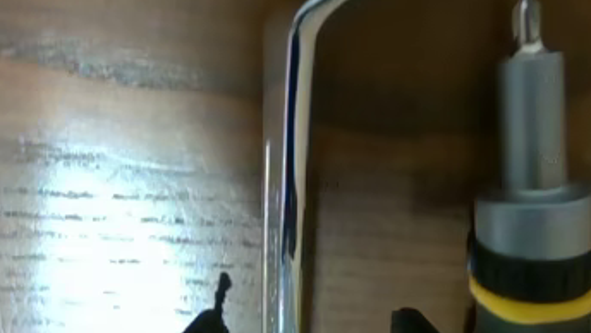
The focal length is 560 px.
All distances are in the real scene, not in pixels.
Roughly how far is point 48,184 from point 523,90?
0.10m

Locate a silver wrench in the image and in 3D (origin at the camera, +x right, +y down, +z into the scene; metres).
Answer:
(294, 119), at (0.000, -0.010, 0.112)

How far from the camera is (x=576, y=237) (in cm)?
9.9

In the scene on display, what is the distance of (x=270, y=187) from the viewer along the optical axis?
0.384 ft

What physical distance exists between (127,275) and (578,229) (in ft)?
0.30

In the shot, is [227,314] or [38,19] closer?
[38,19]

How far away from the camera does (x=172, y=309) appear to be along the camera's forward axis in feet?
0.42

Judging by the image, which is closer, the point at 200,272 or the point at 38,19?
the point at 38,19

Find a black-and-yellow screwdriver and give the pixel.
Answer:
(538,241)

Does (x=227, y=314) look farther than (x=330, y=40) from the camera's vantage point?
Yes

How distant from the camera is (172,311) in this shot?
0.13m

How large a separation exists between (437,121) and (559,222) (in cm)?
3.0

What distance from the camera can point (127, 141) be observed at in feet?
0.37

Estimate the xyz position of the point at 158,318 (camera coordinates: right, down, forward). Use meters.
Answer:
(-0.031, 0.034, 0.128)

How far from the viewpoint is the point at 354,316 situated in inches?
5.09

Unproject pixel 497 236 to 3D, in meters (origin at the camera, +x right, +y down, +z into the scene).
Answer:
(0.038, 0.013, 0.103)

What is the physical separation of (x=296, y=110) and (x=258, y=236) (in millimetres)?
29

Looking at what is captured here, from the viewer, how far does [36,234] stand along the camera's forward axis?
119 mm

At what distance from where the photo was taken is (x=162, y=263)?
0.12 metres
